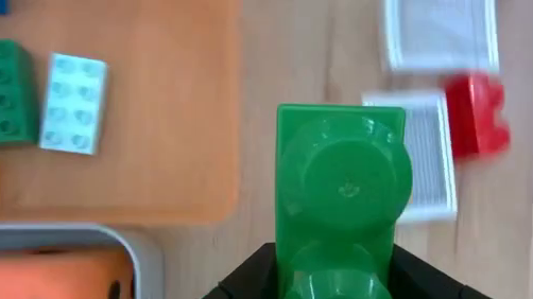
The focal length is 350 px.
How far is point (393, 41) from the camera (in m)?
0.25
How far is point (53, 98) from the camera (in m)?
0.22
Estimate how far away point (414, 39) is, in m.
0.26
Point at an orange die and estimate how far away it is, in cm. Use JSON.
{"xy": [46, 292], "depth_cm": 15.1}
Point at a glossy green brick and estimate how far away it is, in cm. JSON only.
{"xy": [341, 229], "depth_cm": 7.3}
